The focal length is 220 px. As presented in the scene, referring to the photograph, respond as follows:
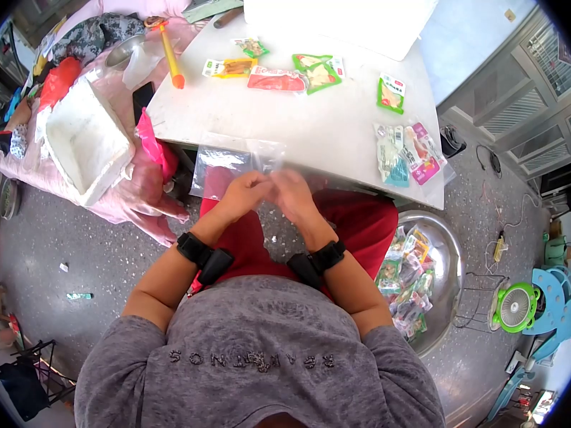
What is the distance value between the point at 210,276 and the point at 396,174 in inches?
16.95

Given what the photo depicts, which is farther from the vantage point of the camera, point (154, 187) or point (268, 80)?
point (154, 187)

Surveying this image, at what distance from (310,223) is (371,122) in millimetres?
306

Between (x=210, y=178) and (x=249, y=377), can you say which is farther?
(x=210, y=178)

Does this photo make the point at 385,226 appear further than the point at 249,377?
Yes

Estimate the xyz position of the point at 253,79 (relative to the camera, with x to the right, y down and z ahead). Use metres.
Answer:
(-0.074, -0.329, 0.458)

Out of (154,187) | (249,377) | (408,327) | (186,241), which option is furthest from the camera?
(408,327)

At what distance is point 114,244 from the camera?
799 mm

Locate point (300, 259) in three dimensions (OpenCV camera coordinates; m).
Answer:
(0.026, 0.078, 0.368)

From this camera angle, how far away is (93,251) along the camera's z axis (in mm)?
783

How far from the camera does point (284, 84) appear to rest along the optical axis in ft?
1.49

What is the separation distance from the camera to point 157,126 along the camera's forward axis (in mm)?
427

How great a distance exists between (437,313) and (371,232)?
785mm

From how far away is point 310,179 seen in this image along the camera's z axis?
863mm

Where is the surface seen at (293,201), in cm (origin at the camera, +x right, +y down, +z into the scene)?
(1.4, -2.1, 37.2)

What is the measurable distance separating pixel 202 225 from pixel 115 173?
0.33 meters

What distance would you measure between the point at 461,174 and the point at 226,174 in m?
1.39

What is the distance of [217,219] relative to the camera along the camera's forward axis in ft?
1.11

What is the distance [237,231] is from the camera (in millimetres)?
445

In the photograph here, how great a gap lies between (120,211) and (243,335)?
0.49 meters

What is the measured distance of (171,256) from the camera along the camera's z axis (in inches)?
12.10

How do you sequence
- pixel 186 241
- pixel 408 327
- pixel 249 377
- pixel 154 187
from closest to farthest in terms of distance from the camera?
pixel 249 377 < pixel 186 241 < pixel 154 187 < pixel 408 327

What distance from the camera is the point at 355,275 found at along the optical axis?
346 millimetres
